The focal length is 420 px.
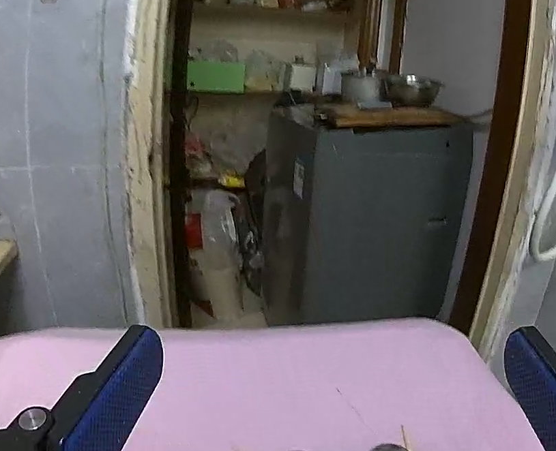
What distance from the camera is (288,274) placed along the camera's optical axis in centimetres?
130.3

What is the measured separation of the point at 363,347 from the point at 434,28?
1322mm

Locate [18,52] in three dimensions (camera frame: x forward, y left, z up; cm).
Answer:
(49.6, 39.2, 24.6)

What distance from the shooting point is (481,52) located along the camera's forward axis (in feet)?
3.446

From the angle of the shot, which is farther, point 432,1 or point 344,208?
point 432,1

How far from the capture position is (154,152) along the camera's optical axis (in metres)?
0.637

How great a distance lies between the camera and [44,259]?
2.030ft

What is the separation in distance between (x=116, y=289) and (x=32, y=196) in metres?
0.206

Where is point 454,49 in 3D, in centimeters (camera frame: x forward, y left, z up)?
(120.9, -56.6, 58.3)

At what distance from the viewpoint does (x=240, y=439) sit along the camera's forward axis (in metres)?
0.312

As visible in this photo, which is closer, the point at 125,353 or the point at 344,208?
the point at 125,353

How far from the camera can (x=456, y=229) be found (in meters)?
1.201

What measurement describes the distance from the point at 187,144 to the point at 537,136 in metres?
1.305

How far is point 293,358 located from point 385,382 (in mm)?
91

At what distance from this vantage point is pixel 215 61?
1.611 meters

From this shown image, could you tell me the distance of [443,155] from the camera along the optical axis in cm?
109.1

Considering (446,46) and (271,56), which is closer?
(446,46)
